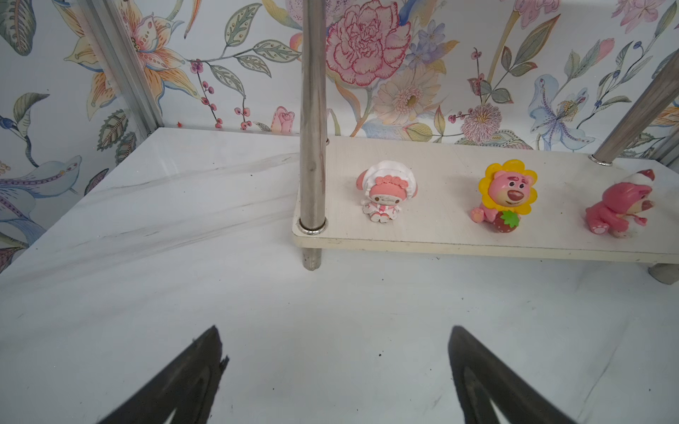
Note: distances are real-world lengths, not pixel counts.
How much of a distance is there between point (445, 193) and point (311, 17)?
23.9 cm

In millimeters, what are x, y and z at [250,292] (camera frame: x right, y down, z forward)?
(-93, 86, 257)

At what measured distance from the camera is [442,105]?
520mm

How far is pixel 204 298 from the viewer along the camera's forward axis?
0.25 metres

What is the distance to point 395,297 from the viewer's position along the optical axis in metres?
0.27

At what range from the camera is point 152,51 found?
0.44 meters

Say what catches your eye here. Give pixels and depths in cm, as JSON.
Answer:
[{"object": "white marbled table", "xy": [146, 257], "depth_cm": 27.7}]

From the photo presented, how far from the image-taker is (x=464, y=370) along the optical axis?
8.5 centimetres

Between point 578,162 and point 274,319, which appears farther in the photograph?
point 578,162

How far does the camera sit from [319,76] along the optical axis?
5.80 inches

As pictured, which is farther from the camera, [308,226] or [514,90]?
[514,90]

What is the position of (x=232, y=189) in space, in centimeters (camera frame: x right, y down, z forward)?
(-16.1, -2.5, 37.0)

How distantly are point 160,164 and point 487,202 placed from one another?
0.48 m

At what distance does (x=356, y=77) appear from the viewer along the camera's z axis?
481 millimetres

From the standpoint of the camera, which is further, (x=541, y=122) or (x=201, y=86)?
(x=541, y=122)

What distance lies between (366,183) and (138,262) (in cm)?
27.0

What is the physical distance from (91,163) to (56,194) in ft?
0.23

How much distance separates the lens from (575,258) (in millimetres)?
252
